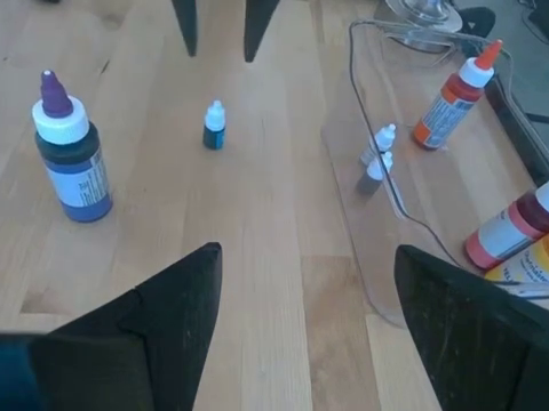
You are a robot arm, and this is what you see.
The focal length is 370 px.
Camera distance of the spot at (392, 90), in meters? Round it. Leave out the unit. 0.45
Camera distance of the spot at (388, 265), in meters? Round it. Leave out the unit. 0.30
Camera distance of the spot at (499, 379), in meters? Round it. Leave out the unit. 0.06
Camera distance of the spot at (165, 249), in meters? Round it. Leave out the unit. 0.27
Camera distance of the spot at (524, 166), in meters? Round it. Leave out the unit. 0.42
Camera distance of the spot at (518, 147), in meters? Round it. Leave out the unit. 0.43
